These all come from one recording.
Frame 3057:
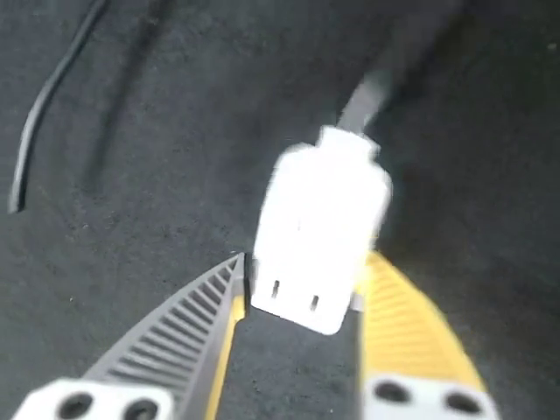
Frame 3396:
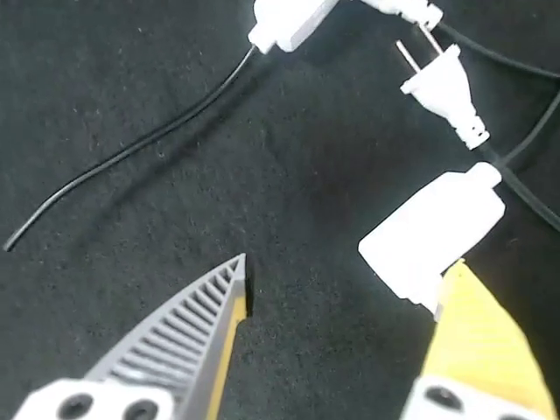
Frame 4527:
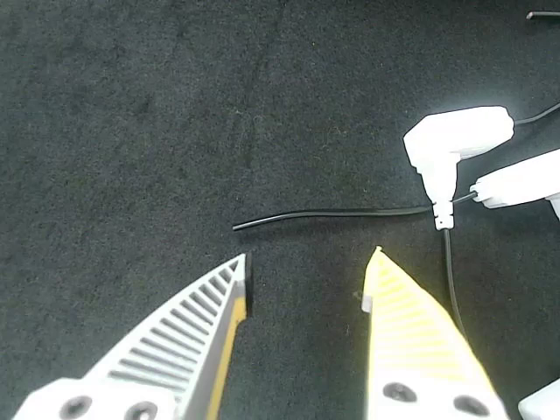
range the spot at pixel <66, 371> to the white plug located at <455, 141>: 21.5 centimeters
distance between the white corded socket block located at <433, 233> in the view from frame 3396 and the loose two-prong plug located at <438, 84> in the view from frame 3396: 5.7 centimeters
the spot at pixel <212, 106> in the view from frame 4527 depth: 22.3 centimeters
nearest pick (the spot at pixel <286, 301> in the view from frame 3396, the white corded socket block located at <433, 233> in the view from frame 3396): the white corded socket block located at <433, 233> in the view from frame 3396
